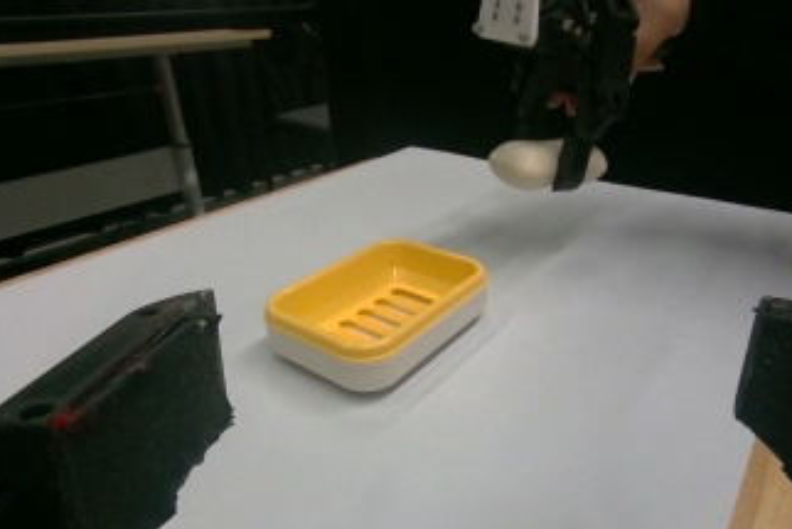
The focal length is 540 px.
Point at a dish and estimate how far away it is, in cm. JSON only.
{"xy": [377, 308], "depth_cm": 36.1}
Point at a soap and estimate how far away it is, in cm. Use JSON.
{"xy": [539, 163], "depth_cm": 38.1}
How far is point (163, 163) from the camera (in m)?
1.763
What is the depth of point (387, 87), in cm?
125.3
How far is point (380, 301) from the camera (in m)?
0.370
